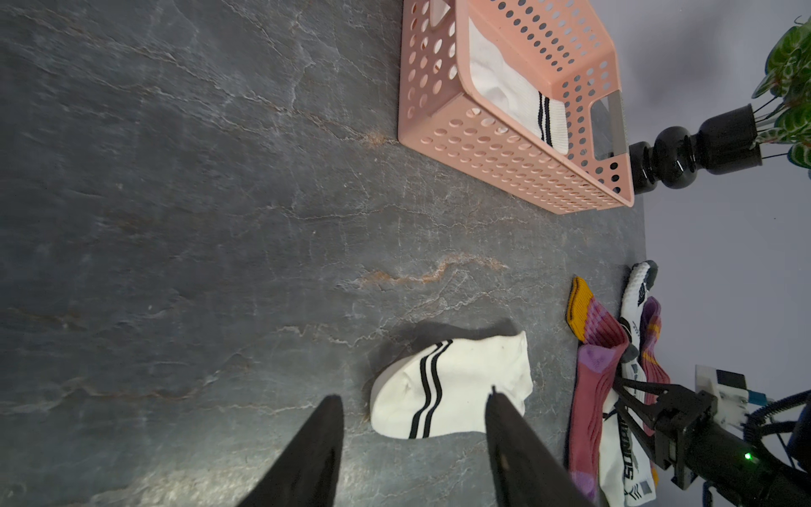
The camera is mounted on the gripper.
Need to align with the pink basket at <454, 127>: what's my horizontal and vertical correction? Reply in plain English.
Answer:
Approximately 3.2 cm to the right and 6.9 cm up.
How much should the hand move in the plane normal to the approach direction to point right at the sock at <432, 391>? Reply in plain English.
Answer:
In the gripper's frame, pointing the fingers straight at the sock at <432, 391> calls for a shift of 1.8 cm to the right and 9.9 cm down.
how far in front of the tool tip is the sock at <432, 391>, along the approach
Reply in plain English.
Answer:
8.5 cm in the pointing direction.
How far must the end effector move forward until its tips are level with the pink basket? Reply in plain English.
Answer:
About 15.4 cm.
